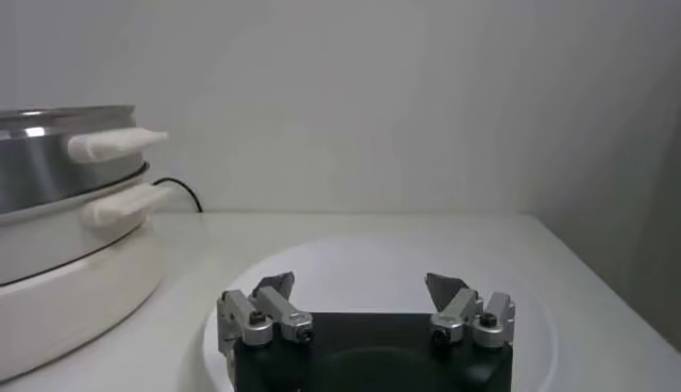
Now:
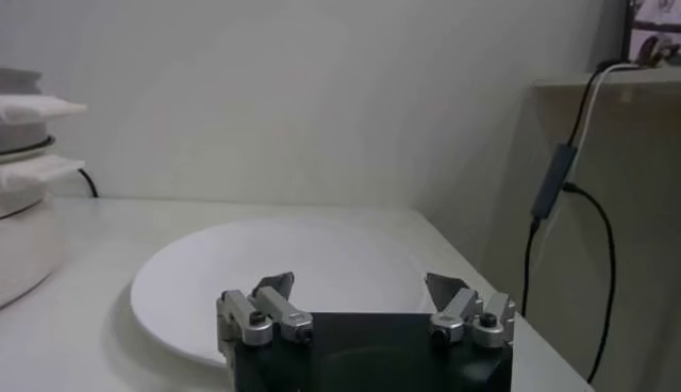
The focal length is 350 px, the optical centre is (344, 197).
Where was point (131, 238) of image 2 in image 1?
[224, 255]
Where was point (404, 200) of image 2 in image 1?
[518, 206]
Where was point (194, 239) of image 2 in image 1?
[277, 261]
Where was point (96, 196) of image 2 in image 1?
[200, 211]
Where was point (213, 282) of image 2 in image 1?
hidden
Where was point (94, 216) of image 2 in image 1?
[197, 232]
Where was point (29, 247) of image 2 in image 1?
[127, 274]
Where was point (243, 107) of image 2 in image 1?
[328, 113]
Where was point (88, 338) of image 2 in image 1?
[170, 374]
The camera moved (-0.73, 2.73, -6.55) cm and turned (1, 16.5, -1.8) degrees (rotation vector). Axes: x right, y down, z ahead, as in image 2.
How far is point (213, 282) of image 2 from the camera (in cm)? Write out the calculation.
In image 1: hidden, so can't triangulate
Estimated depth ≈ 39.8 cm
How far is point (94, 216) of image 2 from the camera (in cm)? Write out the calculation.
In image 1: (197, 232)
Lens distortion: small
Without the rotation = (197, 232) rotated by (-1, -16.5, 1.8) degrees = (56, 238)
Shift in x = 56 - 94 = -38 px
Pixels from centre = 56 - 344 = -288 px
Depth = (focal length · move right - pixels from centre · move ahead) / shift = (350 · (-0.73) - (-288) · (-6.55)) / (-38) = (-255.5 - 1886.4) / (-38) = -2141.9 / (-38) = 56.4 cm
